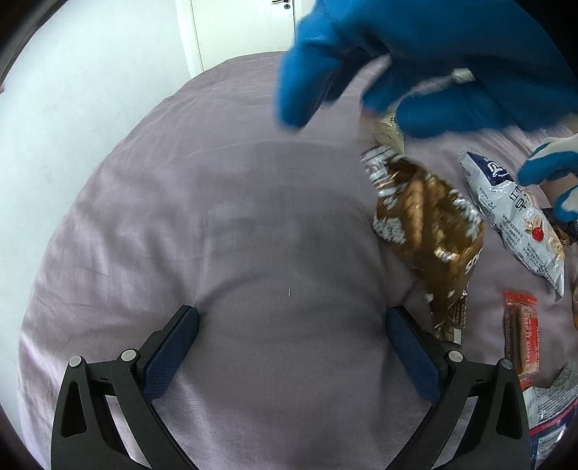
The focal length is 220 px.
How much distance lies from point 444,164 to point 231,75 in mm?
467

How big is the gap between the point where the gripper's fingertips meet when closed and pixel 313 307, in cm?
3.7

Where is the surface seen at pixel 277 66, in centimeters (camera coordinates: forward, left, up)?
(40.0, 2.8, 41.3)

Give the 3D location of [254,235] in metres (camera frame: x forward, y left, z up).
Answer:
(0.119, 0.019, 0.004)

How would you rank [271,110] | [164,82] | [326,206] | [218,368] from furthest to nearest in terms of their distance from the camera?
[164,82]
[271,110]
[326,206]
[218,368]

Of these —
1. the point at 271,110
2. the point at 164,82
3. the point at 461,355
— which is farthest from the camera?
the point at 164,82

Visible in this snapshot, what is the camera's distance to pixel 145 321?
0.304 feet

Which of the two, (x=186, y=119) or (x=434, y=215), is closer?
(x=434, y=215)

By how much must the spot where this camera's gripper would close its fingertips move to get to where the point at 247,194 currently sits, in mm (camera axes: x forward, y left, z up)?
(7, 26, 66)

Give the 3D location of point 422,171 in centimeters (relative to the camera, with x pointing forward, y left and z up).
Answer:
(7.2, -5.2, 2.8)

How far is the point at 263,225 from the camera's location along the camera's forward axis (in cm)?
12.3

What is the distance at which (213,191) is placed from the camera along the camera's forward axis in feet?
0.466

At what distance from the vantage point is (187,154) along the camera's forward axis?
17.4cm

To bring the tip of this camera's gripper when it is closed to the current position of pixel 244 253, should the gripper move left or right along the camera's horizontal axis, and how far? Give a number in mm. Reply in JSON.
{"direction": "left", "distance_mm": 23}

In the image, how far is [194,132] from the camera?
20.0cm

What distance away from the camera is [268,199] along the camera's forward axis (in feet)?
0.441

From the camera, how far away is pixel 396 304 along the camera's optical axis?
0.308ft

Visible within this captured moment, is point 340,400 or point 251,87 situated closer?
point 340,400

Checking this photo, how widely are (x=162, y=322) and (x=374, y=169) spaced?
0.409ft

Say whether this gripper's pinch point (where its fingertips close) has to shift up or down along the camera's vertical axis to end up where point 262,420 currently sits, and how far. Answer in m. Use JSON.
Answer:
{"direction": "down", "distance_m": 0.035}

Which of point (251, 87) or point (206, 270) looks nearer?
point (206, 270)

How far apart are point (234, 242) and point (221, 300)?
0.108ft

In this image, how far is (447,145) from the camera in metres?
0.181

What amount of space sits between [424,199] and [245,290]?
0.086 m

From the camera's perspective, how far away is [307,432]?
63mm

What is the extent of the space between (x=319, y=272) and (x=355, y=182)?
2.85 inches

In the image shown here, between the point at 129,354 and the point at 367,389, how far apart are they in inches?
3.69
